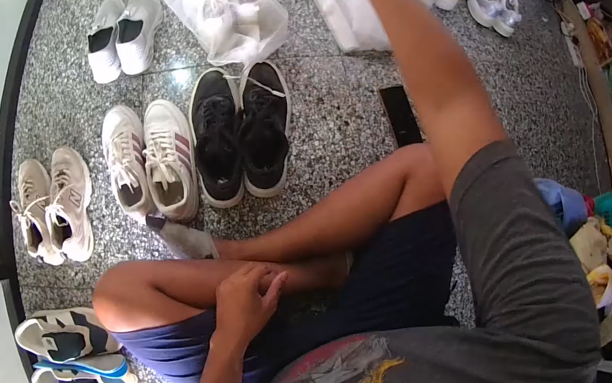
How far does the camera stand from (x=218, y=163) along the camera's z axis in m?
0.564

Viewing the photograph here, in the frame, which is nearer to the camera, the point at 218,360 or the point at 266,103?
the point at 218,360

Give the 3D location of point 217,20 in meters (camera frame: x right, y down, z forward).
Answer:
(-0.186, -0.362, 0.571)

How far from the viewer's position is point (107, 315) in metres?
0.384

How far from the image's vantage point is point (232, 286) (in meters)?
0.435

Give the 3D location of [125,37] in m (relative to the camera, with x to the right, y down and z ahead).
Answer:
(-0.428, -0.360, 0.578)

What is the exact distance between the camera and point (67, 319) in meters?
0.502

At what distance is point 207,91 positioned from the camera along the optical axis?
594 mm

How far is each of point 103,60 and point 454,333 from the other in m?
0.787

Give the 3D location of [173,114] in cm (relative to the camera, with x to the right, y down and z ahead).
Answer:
(-28.1, -16.0, 60.2)

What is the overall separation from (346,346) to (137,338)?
315mm

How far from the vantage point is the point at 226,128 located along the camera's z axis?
56.2cm

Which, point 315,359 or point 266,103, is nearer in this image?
point 315,359

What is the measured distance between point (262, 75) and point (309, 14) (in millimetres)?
270

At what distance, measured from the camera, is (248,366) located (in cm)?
49.8

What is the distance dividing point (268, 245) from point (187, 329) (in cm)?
22.1

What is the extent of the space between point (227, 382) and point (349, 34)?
0.792 m

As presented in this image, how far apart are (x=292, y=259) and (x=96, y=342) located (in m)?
0.481

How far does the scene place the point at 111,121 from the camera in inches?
22.47

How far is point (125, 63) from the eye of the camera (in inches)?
22.98
